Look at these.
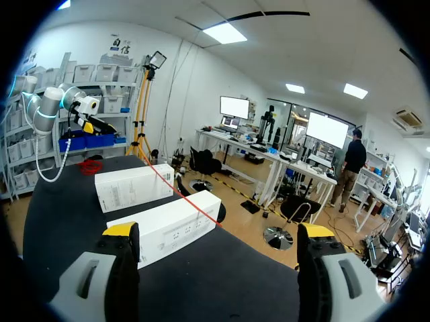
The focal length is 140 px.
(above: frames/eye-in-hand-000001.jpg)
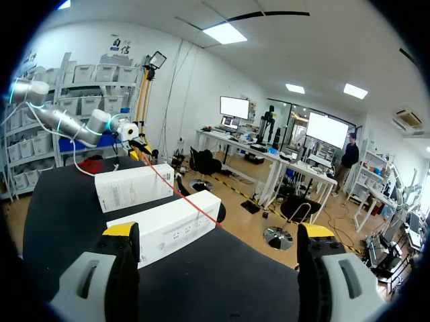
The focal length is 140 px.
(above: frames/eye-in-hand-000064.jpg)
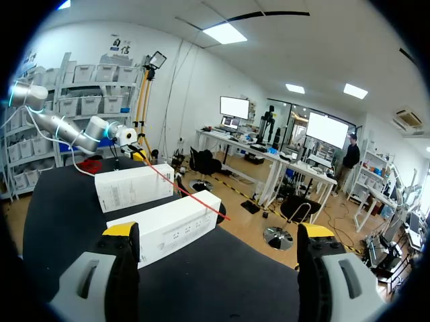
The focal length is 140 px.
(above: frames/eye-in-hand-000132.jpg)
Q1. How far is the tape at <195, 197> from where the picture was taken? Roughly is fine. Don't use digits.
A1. Thirty-five centimetres.

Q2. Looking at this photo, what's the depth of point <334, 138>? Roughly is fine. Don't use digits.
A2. One hundred forty-two centimetres.

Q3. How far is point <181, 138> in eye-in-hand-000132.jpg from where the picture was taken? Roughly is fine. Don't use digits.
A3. Three hundred centimetres.

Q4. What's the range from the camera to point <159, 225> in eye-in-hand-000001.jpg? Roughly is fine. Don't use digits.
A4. Twenty-four centimetres.

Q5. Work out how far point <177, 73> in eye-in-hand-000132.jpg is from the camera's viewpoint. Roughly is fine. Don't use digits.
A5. Two hundred thirty centimetres.

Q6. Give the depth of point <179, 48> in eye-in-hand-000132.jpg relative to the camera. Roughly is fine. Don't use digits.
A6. Two hundred four centimetres.

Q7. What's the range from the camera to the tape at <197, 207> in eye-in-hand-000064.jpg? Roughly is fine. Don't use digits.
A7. Thirty centimetres.

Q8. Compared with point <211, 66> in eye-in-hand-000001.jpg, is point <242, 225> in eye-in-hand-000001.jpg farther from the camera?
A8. No.

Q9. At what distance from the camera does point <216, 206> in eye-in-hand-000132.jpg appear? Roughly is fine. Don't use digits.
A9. Thirty-six centimetres.

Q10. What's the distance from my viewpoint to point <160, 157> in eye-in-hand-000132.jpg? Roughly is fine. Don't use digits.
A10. Two hundred seventeen centimetres.

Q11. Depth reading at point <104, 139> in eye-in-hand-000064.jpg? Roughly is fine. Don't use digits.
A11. One hundred thirty-four centimetres.

